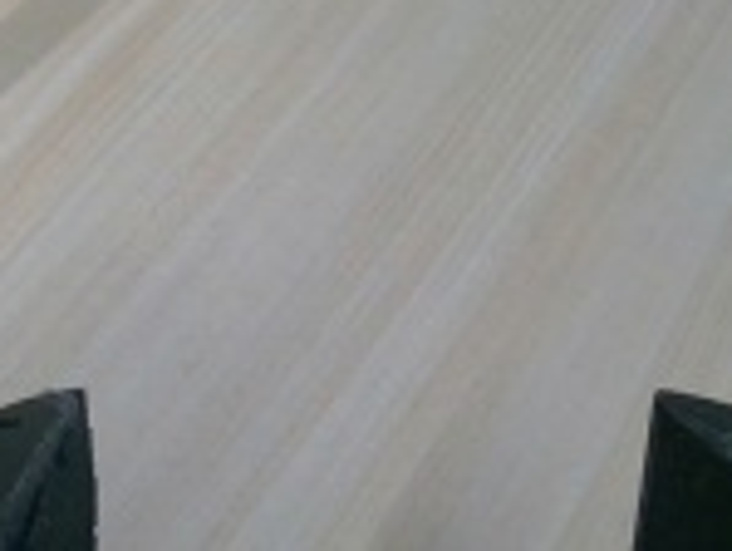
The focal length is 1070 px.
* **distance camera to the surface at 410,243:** 0.193m.
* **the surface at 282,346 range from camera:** 0.178m.
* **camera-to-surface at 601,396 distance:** 0.178m.
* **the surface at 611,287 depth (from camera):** 0.192m.
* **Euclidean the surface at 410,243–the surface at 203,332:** 0.041m.
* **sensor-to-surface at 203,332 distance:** 0.178m.
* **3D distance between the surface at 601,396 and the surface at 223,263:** 0.068m.
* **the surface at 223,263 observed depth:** 0.187m.
